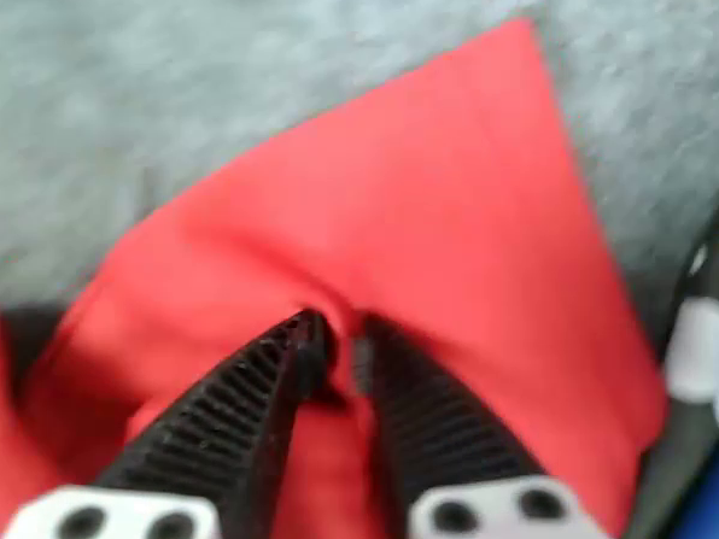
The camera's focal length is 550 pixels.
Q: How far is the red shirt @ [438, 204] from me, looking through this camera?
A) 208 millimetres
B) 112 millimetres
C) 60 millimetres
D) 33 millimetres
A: B
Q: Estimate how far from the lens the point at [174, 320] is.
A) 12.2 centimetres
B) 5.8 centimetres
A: A
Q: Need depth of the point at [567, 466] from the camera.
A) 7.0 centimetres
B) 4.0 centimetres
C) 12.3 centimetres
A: C
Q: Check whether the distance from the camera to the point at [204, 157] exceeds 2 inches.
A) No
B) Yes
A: B
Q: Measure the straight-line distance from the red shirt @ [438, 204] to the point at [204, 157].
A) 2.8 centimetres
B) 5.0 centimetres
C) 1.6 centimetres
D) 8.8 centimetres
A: B
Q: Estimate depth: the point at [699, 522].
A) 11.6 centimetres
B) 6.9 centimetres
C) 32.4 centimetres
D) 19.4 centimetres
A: A
